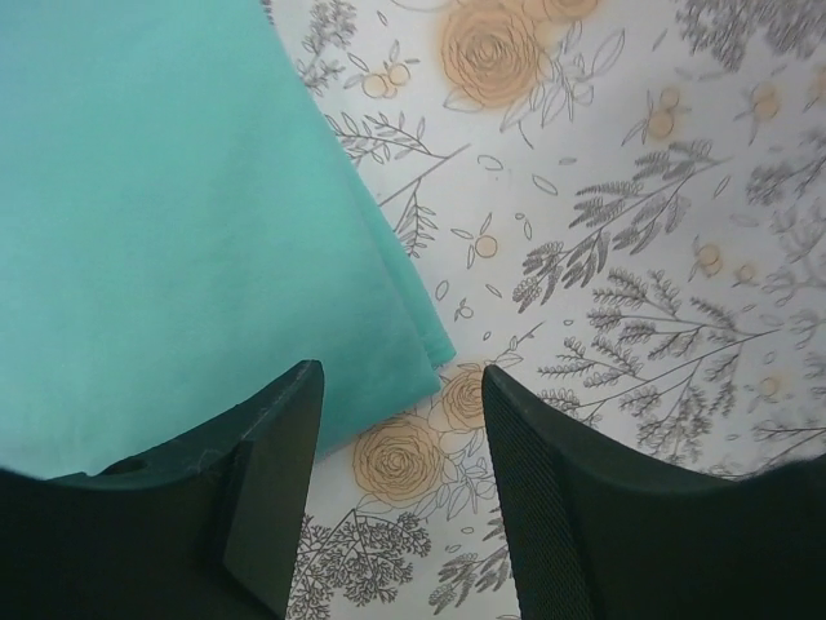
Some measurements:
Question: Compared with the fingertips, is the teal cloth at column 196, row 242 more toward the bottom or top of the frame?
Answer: top

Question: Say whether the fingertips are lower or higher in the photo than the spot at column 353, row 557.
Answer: higher

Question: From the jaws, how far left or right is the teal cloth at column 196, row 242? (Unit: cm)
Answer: 7.0 centimetres left

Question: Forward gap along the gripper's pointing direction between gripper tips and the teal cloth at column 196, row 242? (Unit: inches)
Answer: 1.9 inches

